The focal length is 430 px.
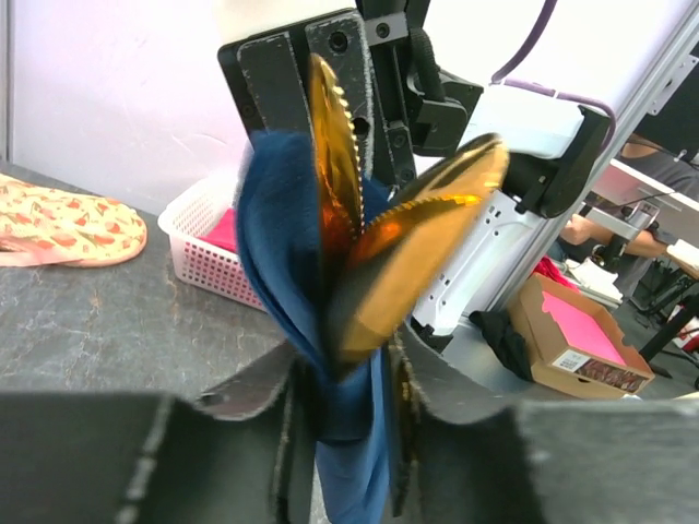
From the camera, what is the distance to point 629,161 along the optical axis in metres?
0.88

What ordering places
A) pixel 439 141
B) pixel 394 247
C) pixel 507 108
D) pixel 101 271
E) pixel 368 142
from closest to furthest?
pixel 394 247, pixel 368 142, pixel 439 141, pixel 507 108, pixel 101 271

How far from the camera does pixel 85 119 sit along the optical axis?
2.504ft

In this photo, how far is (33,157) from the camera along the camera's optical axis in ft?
2.61

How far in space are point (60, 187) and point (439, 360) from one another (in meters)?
0.89

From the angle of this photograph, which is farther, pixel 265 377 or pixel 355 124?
pixel 355 124

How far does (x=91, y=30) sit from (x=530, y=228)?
29.57 inches

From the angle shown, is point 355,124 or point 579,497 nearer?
point 579,497

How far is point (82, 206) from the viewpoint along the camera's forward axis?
2.156 feet

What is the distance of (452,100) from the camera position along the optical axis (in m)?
0.30

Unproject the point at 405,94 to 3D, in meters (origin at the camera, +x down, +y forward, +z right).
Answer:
(-0.110, 0.276, 0.032)

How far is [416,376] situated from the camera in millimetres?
91

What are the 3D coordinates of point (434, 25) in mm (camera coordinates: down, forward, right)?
(-383, 683, 126)

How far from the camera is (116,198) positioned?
0.83 metres

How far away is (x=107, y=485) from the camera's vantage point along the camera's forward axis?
31 millimetres

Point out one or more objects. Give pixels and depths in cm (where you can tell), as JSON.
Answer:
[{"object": "gold utensils", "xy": [416, 251], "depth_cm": 7.7}, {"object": "blue folds", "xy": [274, 251]}]

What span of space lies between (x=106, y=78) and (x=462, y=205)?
2.798ft

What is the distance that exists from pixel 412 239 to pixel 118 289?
0.64 meters
